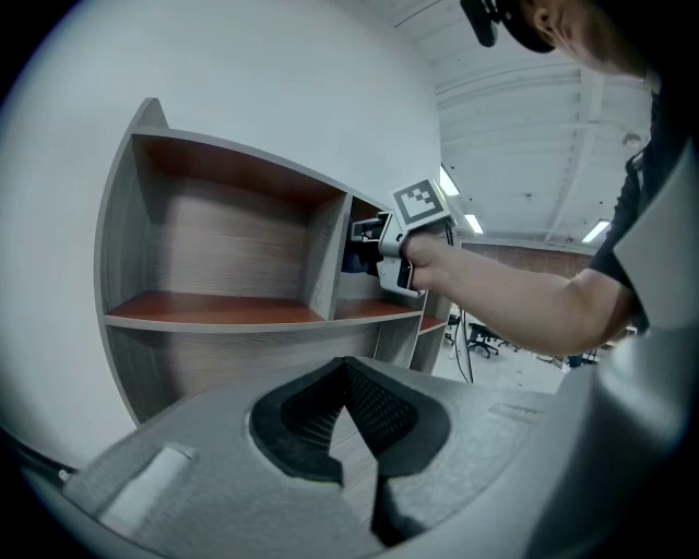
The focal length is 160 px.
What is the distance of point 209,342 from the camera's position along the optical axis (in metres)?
0.254

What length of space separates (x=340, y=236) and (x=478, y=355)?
3760mm

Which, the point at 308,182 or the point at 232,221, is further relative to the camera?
the point at 232,221

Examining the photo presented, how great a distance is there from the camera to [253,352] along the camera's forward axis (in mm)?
312

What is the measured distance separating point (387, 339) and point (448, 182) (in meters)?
2.376

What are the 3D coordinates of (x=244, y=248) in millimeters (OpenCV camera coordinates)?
(-196, -54, 277)

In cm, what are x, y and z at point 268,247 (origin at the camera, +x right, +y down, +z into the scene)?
(-15.9, -6.0, 30.4)

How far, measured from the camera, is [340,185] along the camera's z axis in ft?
0.758

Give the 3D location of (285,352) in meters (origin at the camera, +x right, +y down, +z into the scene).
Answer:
(-0.150, 0.178, 0.358)

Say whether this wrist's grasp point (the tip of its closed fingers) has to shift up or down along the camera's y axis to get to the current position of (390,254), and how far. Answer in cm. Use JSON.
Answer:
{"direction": "up", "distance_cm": 8.5}

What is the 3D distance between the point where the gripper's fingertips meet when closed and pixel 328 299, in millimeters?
155

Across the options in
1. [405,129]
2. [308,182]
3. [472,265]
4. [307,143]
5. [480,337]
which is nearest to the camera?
[472,265]

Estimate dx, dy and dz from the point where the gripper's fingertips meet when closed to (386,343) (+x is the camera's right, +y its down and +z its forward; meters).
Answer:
(0.119, 0.171, 0.419)

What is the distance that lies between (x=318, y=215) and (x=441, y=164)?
7.088 ft

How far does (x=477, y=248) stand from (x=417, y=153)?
213.03 inches

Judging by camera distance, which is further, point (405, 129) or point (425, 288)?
point (405, 129)

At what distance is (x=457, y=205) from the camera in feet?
10.633

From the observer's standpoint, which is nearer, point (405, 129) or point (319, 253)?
point (319, 253)

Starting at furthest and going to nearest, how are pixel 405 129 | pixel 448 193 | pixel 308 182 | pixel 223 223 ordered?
pixel 448 193 → pixel 405 129 → pixel 223 223 → pixel 308 182

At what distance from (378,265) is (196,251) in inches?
12.35

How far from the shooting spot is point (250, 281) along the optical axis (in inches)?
11.48

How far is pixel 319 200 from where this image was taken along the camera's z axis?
28.7 cm

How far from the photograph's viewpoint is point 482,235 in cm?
428.5

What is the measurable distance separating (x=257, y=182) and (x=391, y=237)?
23.2cm

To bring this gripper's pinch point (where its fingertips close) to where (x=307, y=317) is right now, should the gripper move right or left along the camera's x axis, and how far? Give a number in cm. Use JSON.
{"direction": "left", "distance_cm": 7.5}

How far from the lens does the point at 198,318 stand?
162 millimetres

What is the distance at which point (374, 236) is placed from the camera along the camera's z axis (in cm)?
24.3
